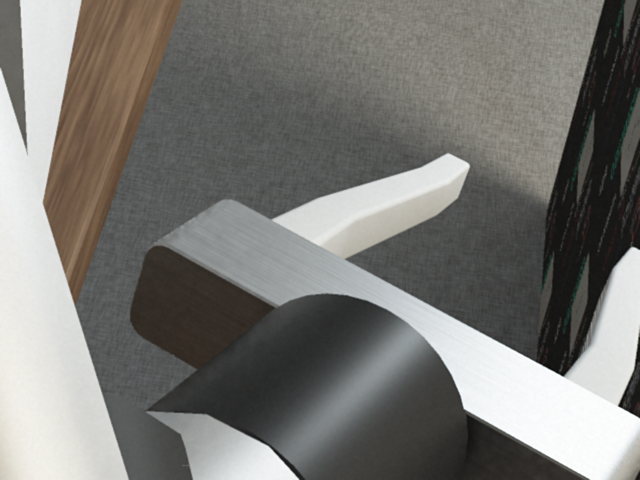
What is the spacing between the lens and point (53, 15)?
69.8 cm

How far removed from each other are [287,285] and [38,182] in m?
0.28

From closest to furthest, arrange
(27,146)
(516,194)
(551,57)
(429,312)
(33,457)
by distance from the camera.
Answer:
1. (33,457)
2. (429,312)
3. (27,146)
4. (516,194)
5. (551,57)

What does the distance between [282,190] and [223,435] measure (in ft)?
4.43

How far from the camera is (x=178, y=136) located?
5.672 feet

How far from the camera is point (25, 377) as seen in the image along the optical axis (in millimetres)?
279

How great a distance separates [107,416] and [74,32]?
51.9cm

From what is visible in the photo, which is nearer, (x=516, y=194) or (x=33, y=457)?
(x=33, y=457)

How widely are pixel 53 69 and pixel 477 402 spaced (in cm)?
36.4

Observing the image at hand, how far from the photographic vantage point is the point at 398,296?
0.44m

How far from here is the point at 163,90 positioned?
178.0 cm

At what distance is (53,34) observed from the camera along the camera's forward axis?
2.308 ft

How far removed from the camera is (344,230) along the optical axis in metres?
0.48

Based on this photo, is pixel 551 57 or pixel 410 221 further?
pixel 551 57

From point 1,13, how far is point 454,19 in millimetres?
1369

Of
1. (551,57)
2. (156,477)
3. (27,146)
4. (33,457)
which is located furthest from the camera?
(551,57)

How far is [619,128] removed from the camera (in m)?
1.25

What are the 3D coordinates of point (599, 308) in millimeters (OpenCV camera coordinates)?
(87, 21, 494)

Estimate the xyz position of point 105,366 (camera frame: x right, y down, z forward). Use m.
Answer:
(-0.201, 0.119, 1.495)

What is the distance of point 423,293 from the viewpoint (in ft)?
5.25

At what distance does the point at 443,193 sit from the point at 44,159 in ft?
0.79

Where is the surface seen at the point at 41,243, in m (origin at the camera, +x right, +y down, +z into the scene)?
(-0.051, 0.001, 0.294)
